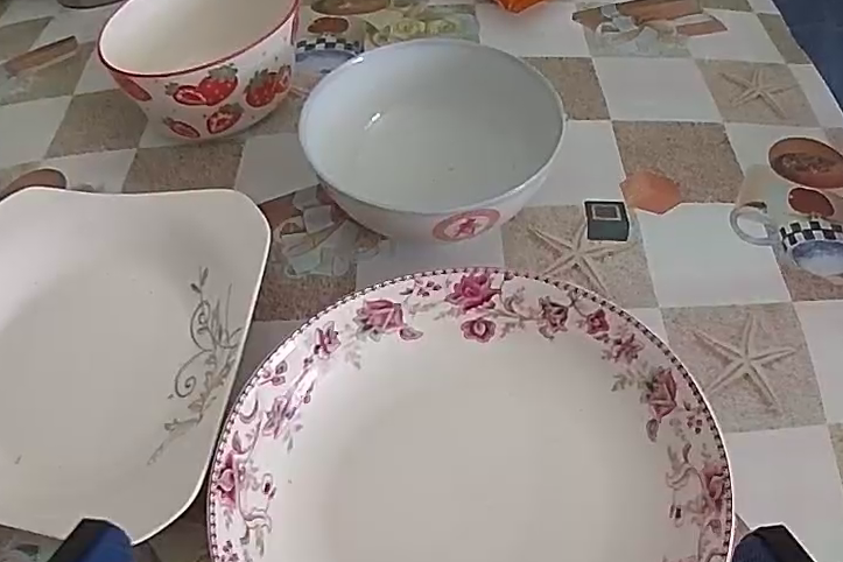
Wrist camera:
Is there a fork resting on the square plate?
No, there is no fork on the square plate.
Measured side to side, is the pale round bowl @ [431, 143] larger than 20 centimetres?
No.
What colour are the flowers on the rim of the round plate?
Pink and dark red.
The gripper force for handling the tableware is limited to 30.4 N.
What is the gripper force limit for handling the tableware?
The gripper force limit is 30.4 N.
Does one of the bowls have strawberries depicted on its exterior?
Yes, it does.
